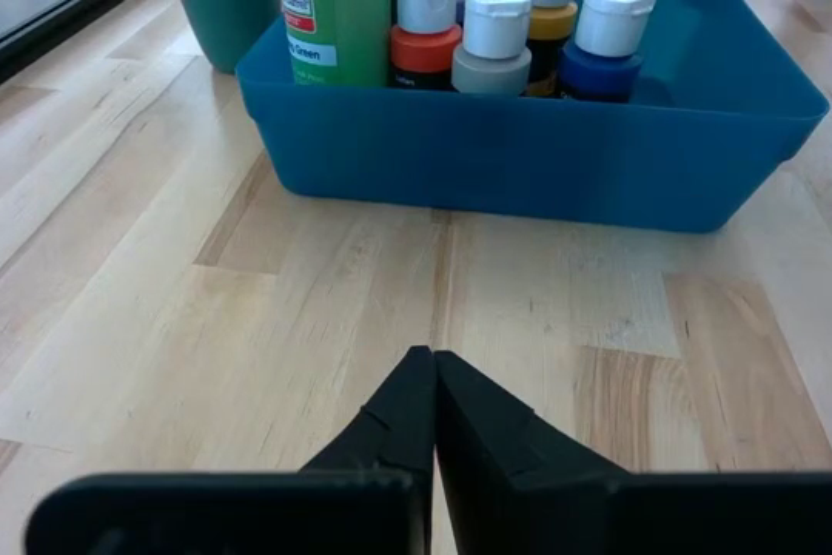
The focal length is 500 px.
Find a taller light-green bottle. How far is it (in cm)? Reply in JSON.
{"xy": [336, 36], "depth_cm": 21.1}
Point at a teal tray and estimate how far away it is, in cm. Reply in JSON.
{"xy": [538, 147], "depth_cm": 22.0}
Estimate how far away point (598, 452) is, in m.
0.175
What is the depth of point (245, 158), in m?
0.301
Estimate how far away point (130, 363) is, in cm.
20.5
